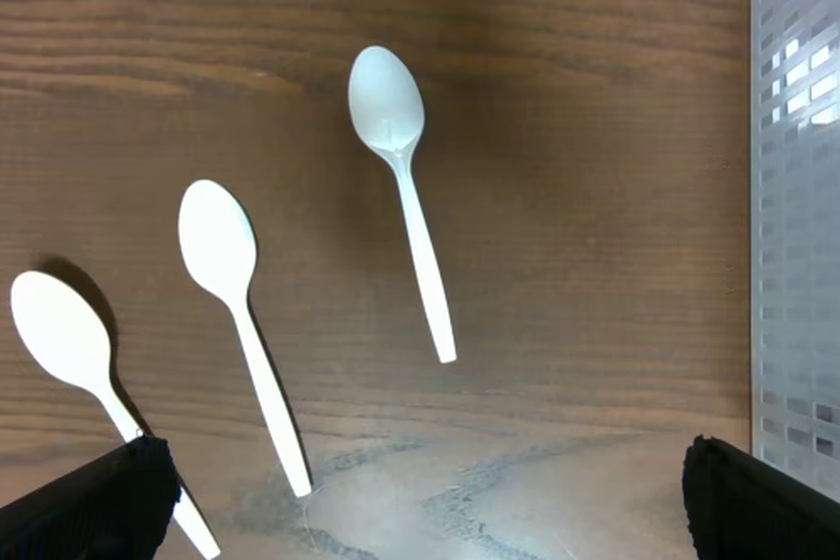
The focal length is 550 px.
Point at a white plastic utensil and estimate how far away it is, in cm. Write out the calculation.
Position in the image: (382, 89)
Opposite edges: (371, 48), (449, 360)
Apparent size = √((449 − 371)² + (360 − 48)²) = 322 px
True size ≈ 16.7 cm
Depth = focal length × true size / apparent size = 550 × 16.7 / 322 = 28.5 cm
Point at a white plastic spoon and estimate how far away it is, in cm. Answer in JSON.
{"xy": [57, 323], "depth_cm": 27.1}
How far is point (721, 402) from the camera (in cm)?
27.4
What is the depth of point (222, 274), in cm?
27.9
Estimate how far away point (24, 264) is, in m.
0.282
